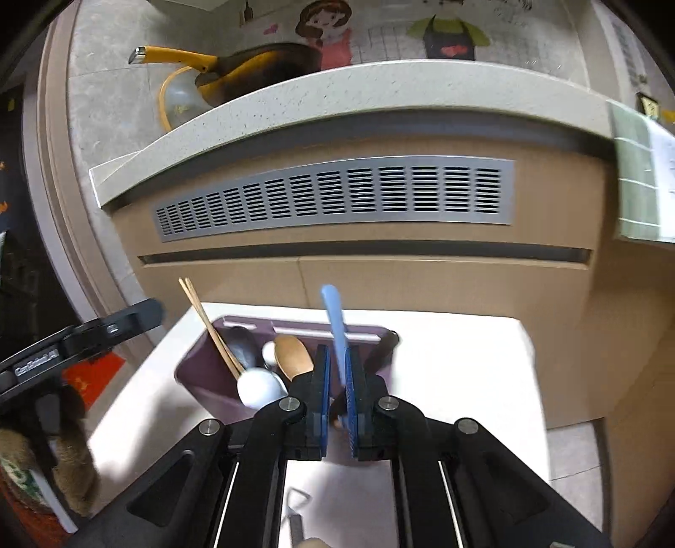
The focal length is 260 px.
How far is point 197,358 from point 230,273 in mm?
236

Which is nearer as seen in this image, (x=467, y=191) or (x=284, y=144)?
(x=467, y=191)

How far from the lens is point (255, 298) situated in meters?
0.447

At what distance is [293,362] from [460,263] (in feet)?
0.779

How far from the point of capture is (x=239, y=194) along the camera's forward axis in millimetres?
340

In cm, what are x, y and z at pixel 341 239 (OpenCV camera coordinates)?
(0.7, -6.0, 33.9)

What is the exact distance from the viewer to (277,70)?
392 millimetres

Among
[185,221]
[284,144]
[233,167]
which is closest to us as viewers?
[284,144]

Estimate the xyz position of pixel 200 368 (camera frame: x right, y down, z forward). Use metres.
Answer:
(-0.134, 0.083, 0.224)

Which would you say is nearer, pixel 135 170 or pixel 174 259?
pixel 135 170

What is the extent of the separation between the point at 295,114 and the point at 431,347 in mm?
320

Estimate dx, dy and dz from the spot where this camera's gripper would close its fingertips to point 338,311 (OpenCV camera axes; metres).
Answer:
(0.001, -0.016, 0.070)

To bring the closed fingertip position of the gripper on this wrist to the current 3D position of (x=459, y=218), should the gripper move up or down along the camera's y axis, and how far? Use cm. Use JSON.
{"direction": "up", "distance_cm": 11.6}

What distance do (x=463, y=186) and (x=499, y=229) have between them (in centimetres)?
7.2

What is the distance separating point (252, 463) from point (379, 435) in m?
0.038

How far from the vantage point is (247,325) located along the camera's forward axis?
24.1 cm

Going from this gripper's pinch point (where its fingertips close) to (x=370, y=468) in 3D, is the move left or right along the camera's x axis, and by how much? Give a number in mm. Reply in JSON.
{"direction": "right", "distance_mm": 31}

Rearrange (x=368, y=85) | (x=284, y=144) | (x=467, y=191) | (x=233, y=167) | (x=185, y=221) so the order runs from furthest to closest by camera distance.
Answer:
(x=185, y=221), (x=233, y=167), (x=284, y=144), (x=467, y=191), (x=368, y=85)

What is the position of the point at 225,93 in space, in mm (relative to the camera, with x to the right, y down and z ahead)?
(-240, -420, 416)

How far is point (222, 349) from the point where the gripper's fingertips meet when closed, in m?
0.161

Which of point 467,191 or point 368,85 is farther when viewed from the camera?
point 467,191

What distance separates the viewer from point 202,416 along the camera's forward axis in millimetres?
262

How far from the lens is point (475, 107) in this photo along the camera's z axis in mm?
186

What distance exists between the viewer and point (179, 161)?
30.8cm

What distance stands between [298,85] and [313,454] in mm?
310

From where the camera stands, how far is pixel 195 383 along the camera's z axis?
211mm

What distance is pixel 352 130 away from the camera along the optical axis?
25.7cm
